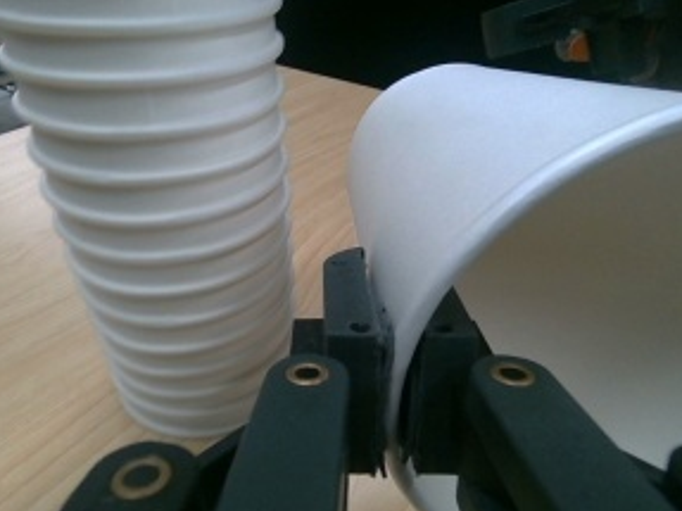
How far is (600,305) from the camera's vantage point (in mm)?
168

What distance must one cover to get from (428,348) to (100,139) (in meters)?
0.112

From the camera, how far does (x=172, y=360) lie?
19.1 cm

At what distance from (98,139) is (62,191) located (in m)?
0.029

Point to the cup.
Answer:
(581, 265)

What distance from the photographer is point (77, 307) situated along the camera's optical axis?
0.930ft

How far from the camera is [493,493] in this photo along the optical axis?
0.071 m

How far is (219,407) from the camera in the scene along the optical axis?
0.695ft

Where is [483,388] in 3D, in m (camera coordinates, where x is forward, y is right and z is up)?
(0.070, 0.019, -0.018)

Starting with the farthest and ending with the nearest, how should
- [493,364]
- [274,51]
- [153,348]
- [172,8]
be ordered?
[153,348] → [274,51] → [172,8] → [493,364]

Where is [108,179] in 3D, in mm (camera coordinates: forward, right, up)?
(147, -68, 22)

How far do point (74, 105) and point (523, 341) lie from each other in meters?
0.155

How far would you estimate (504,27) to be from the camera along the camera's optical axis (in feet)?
0.842

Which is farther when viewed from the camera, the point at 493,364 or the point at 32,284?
the point at 32,284

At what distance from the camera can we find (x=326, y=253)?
0.334 m

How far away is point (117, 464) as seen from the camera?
58mm

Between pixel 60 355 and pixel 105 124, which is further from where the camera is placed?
pixel 60 355
